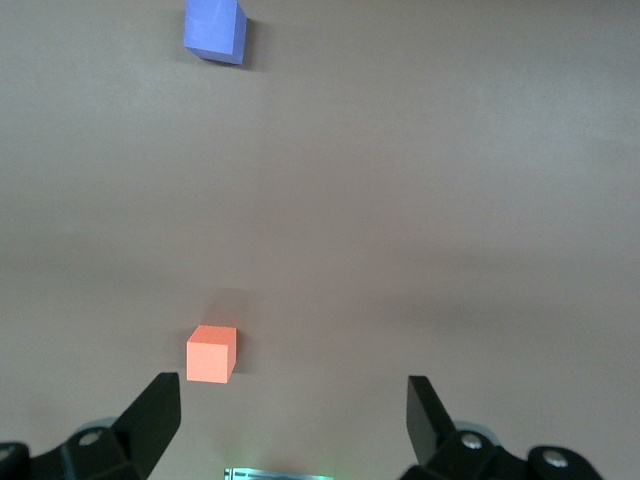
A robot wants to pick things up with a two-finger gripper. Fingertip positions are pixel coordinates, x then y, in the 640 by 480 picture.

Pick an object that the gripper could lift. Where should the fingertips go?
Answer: [[185, 348], [242, 352]]

